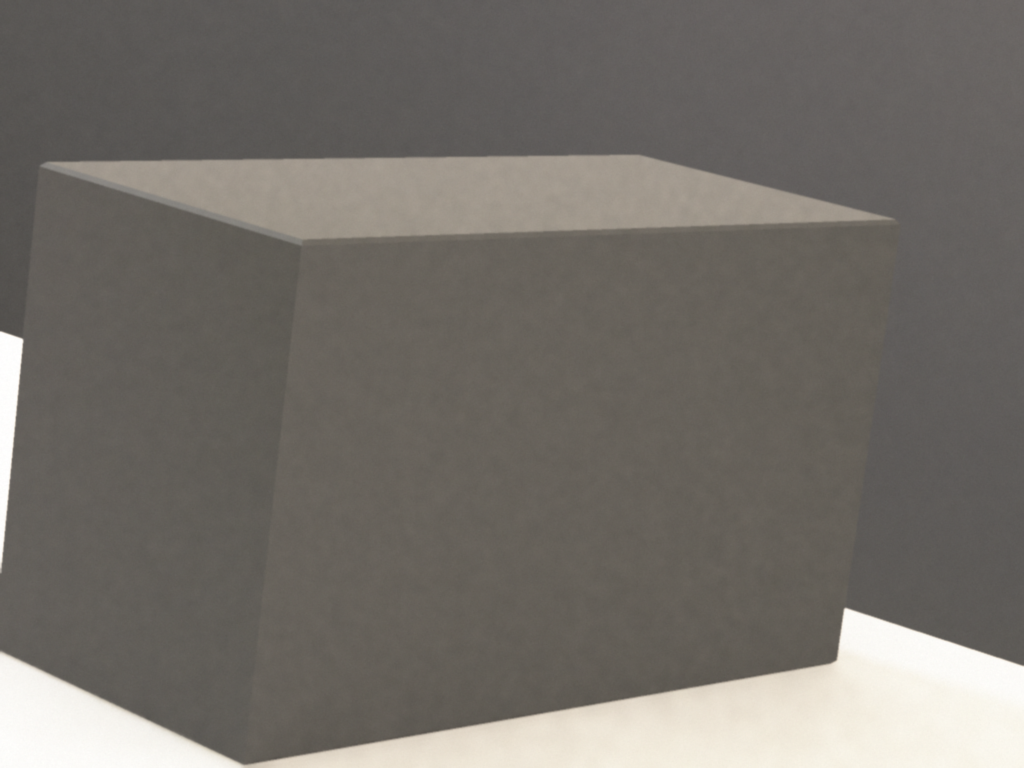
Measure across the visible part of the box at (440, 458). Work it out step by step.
Real size ≈ 15.9 cm
Endpoints: (11, 464), (866, 454)
Apparent size = √((866 − 11)² + (464 − 454)²) = 855 px
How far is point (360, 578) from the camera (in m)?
0.554
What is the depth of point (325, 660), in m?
0.552
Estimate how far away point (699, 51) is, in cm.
91.3
